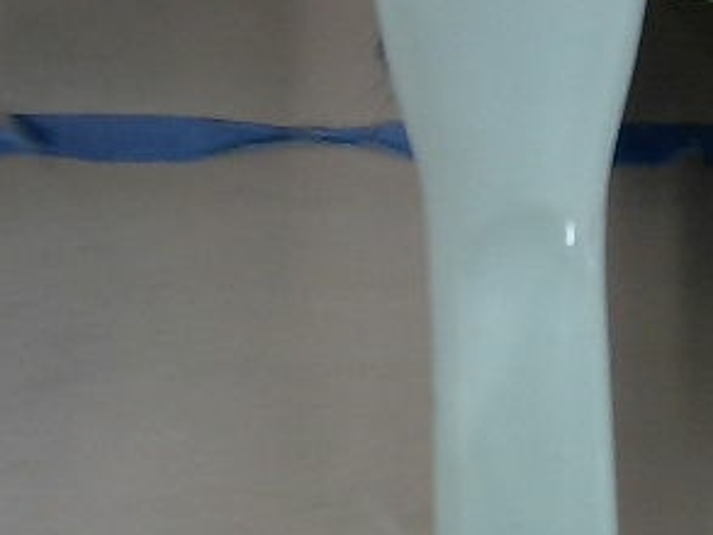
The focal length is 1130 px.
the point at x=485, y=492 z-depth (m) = 0.141
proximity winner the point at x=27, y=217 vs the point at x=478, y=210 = point at x=478, y=210
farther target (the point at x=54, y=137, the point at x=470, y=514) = point at x=54, y=137
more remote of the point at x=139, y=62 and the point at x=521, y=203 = point at x=139, y=62
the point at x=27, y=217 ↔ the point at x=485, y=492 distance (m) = 0.141
